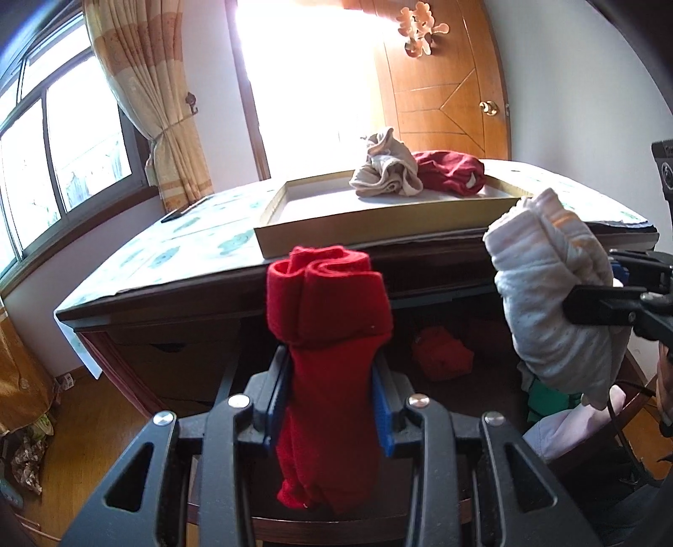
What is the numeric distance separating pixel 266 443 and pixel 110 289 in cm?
33.7

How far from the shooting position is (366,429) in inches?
3.88

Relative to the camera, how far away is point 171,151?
2.804 ft

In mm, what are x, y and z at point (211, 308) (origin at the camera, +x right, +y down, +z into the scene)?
(-121, 22, 245)

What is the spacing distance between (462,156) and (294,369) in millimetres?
358

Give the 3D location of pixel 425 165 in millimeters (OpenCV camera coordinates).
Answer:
(144, -182, 333)

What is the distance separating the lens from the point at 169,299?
23.4 centimetres

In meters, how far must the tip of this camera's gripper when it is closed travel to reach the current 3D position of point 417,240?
0.137

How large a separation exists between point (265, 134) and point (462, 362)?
52.91 inches

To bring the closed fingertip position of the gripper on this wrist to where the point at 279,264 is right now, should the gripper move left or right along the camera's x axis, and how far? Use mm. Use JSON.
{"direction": "left", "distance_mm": 20}

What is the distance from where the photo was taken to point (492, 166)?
1.698 ft

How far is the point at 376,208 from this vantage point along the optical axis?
20.7cm

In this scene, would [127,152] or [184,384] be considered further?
[127,152]

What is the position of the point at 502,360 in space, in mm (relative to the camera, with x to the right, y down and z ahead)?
(208, 88, 250)

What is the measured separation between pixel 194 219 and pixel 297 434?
0.489 metres

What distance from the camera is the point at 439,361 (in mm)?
253

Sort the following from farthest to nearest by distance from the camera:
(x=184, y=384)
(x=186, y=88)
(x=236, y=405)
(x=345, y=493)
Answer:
(x=186, y=88) > (x=184, y=384) > (x=345, y=493) > (x=236, y=405)

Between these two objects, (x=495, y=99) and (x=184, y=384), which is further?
(x=495, y=99)

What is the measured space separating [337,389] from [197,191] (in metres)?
1.187

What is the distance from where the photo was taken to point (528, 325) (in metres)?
0.092

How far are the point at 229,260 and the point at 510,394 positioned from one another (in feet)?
1.091

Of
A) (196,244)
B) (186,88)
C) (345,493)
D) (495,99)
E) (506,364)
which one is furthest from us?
(186,88)

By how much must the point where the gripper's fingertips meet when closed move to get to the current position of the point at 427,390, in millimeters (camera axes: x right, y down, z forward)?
(107, 77, 119)

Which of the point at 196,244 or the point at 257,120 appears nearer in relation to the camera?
the point at 196,244

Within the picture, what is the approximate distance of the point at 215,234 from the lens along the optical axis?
33.1cm

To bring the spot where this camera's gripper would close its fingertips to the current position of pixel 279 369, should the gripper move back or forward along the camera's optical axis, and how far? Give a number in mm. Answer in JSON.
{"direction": "back", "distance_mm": 34}

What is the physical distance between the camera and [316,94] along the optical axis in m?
1.263
